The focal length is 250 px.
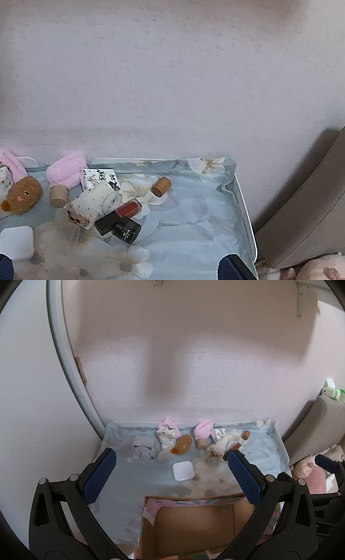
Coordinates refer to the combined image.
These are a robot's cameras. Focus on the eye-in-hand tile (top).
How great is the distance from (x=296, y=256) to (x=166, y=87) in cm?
48.5

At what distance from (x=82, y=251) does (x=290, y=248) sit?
443 millimetres

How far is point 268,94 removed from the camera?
0.36 meters

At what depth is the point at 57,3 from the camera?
9.68 inches

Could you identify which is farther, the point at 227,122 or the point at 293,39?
the point at 227,122

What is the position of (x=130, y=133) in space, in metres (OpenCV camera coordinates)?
(-0.068, -0.010, 0.393)

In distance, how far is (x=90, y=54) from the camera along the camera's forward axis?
298 mm

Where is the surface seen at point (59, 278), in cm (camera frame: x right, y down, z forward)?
(-15.2, 19.2, 27.6)

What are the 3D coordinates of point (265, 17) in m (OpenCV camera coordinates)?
(0.131, -0.164, 0.281)

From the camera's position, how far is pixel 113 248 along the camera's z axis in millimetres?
330

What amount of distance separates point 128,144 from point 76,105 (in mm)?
109

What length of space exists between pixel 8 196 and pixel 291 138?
50.3 cm

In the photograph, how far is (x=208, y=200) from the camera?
42.7 centimetres

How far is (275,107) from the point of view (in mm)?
374

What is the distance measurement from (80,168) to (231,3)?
13.78 inches

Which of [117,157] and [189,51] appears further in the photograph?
[117,157]

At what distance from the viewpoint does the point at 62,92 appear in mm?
329

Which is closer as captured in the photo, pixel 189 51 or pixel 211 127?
pixel 189 51

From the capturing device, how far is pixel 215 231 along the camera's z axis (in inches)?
15.05

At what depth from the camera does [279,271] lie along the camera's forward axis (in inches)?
21.15

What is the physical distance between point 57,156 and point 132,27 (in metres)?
0.27
